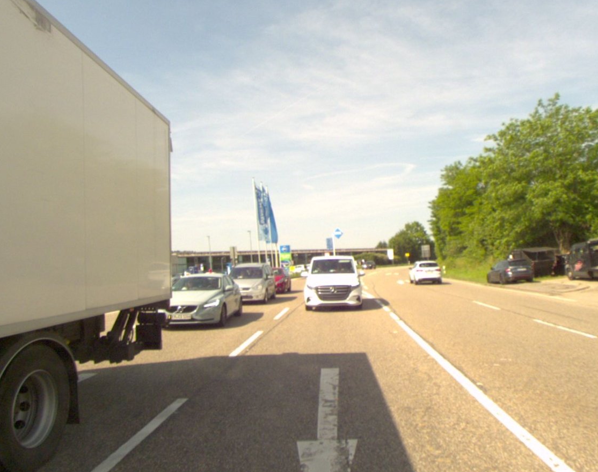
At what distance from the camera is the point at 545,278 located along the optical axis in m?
29.9

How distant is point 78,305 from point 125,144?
2039mm

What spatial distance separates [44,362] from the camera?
158 inches

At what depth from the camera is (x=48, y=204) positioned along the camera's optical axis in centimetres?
410

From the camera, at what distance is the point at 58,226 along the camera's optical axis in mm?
4178

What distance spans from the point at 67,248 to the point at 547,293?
21.2 m

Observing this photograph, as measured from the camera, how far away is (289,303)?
20.6 meters

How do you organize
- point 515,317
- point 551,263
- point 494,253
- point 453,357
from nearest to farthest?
point 453,357 → point 515,317 → point 551,263 → point 494,253

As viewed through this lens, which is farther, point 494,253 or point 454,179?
point 454,179

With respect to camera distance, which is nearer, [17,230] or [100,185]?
[17,230]

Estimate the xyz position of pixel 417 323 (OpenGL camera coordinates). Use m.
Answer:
(3.29, -2.40, -13.00)

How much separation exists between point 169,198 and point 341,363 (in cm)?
382

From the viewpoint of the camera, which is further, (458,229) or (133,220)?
(458,229)

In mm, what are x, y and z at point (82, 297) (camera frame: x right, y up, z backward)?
(-1967, -583, -4582)

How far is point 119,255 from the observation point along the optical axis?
17.7ft

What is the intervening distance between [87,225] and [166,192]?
7.49 feet

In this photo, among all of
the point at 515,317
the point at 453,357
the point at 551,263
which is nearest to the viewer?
the point at 453,357

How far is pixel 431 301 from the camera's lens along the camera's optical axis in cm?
1966

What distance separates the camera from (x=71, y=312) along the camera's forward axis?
4375mm

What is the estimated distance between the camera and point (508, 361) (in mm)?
7861

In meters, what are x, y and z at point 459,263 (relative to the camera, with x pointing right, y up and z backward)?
(16.45, -2.90, -48.67)

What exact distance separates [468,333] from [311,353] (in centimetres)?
413

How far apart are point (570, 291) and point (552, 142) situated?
15644 mm
